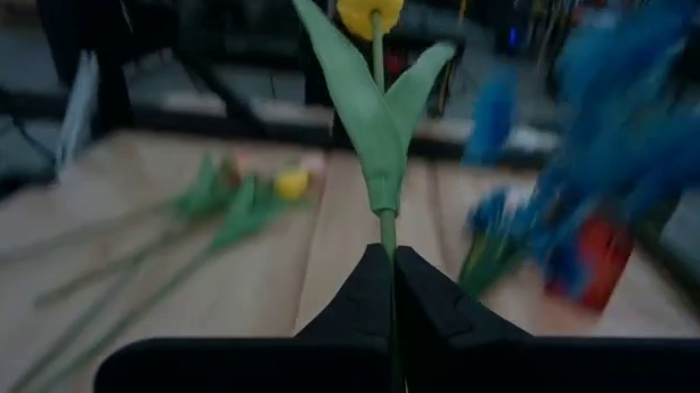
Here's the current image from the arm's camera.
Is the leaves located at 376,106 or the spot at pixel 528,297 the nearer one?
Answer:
The leaves located at 376,106.
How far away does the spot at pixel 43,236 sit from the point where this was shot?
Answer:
36.0 centimetres.
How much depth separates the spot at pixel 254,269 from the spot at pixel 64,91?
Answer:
27.4 centimetres.
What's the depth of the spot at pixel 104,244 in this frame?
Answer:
35.8 centimetres.
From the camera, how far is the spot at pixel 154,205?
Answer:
41.7 centimetres.
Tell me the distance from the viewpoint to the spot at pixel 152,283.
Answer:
32.4 centimetres.
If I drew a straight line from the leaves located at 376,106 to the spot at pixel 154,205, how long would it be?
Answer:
37.6 centimetres.
